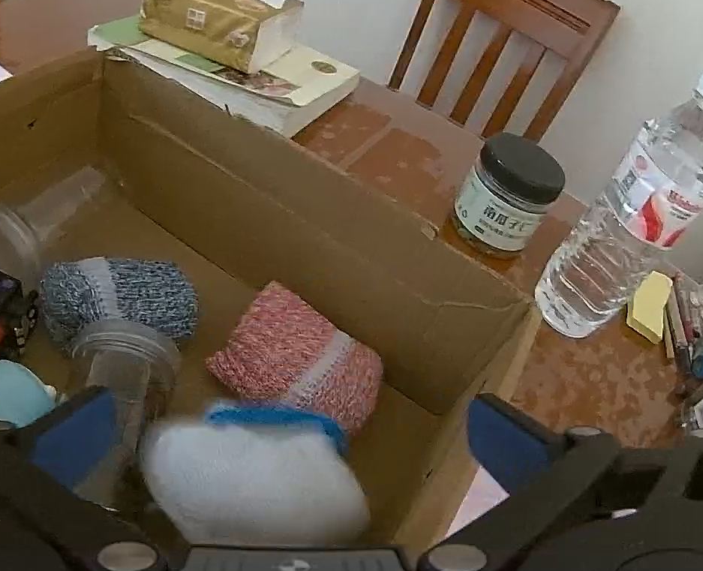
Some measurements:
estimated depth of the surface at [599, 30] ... 36.9 in
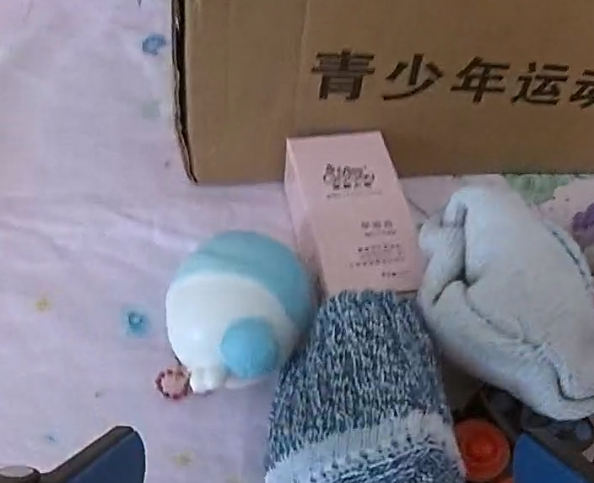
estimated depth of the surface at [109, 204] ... 9.9 in
